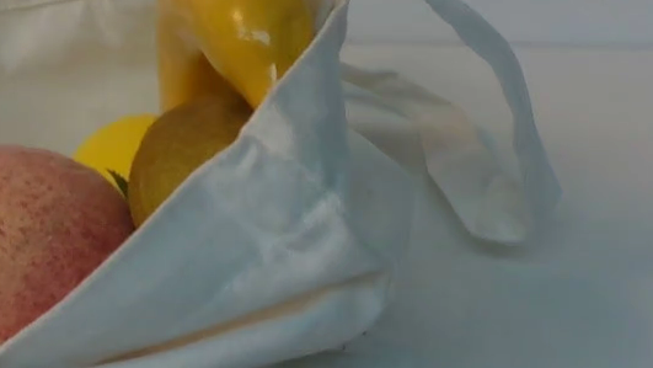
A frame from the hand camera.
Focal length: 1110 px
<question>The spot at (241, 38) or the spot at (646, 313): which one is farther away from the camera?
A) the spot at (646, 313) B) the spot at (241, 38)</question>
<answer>A)</answer>
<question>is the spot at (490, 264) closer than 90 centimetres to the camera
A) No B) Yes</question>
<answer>B)</answer>
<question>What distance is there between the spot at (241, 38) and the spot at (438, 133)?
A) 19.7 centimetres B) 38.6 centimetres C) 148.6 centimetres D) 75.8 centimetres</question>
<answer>A)</answer>
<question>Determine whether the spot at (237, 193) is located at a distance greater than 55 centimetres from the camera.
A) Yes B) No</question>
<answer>B)</answer>
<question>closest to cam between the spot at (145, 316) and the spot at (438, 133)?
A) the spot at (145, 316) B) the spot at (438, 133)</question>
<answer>A)</answer>
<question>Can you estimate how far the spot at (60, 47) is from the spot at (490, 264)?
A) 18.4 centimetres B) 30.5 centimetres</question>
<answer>A)</answer>
